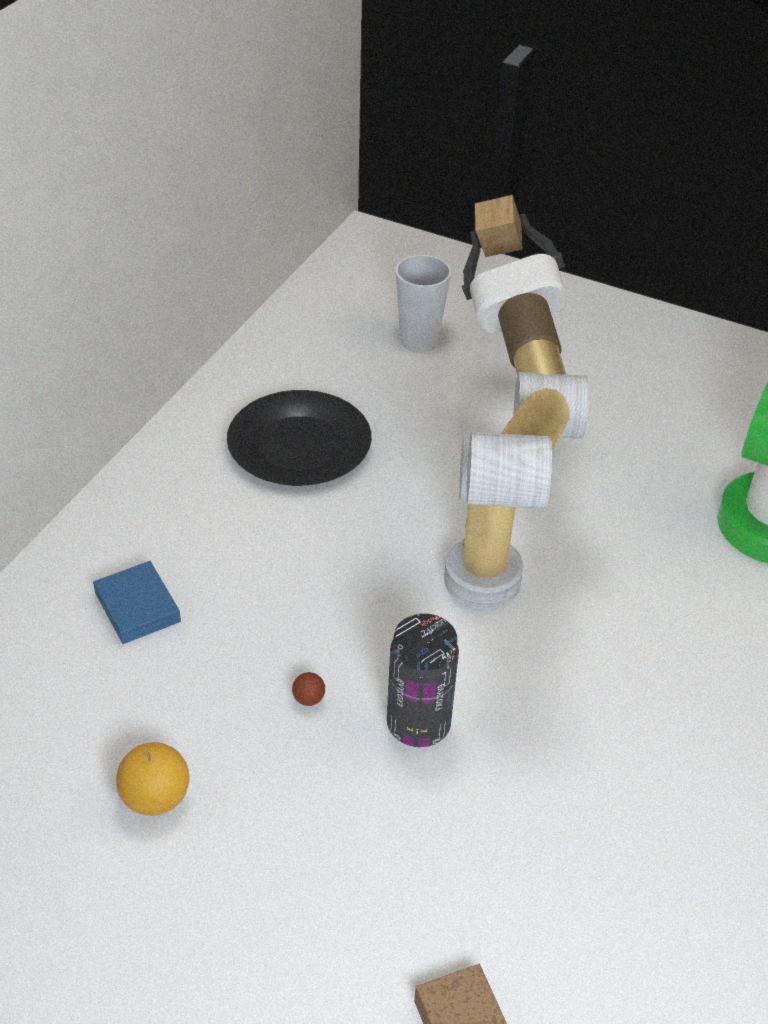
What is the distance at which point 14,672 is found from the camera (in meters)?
1.314

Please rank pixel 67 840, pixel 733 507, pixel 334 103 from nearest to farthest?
pixel 67 840 < pixel 733 507 < pixel 334 103

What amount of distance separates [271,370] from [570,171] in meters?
2.453

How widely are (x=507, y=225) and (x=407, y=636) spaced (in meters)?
0.525

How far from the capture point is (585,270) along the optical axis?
349.8cm

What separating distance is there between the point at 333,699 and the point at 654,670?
0.335 meters

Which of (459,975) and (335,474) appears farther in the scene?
(335,474)

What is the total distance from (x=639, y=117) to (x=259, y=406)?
2926mm

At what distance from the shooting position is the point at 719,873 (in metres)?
1.174

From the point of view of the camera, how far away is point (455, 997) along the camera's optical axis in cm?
105.4

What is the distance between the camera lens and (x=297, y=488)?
1.517 m

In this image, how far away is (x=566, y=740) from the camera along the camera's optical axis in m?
1.274

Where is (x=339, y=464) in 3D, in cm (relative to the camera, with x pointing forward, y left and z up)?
(153.3, 5.3, 5.7)

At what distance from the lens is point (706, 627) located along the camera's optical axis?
1.383 m

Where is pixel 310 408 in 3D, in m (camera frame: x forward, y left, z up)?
(1.607, 0.092, 0.129)

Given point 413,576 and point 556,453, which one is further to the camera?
point 556,453

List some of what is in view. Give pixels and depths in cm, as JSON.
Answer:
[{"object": "jar", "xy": [422, 680], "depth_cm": 118.2}, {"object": "ball", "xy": [308, 689], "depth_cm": 127.2}]

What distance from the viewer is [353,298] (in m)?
1.791
